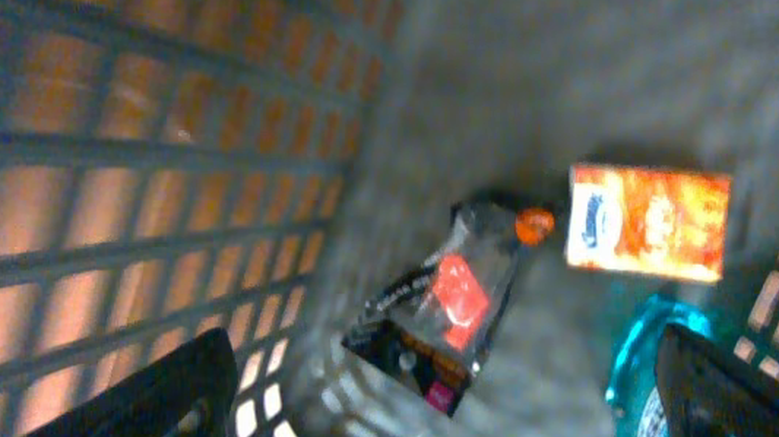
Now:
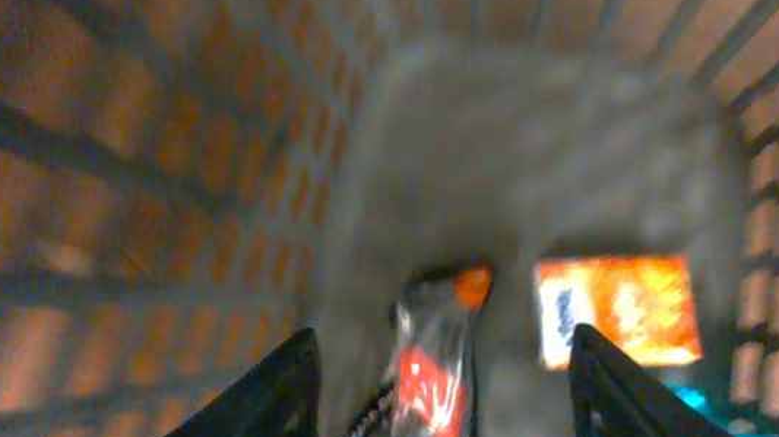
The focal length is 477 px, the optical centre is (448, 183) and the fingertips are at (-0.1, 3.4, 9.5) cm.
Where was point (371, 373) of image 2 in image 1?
[407, 247]
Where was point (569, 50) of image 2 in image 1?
out of view
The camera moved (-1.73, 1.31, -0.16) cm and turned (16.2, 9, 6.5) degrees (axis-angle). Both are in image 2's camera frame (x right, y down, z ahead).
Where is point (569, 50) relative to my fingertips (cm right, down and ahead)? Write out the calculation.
In image 1: out of view, so can't triangulate
Depth ~ 28.3 cm
Right of the camera = (x - centre x) * depth / focal length = (569 - 448) * 28.3 / 477 = 7.2 cm
Down from the camera = (y - centre y) * depth / focal length = (50 - 183) * 28.3 / 477 = -7.9 cm
Offset = (right, down, depth) - fingertips = (7.2, -7.9, 28.3) - (-0.1, 3.4, 9.5) = (7.3, -11.3, 18.8) cm
Between the fingers? no
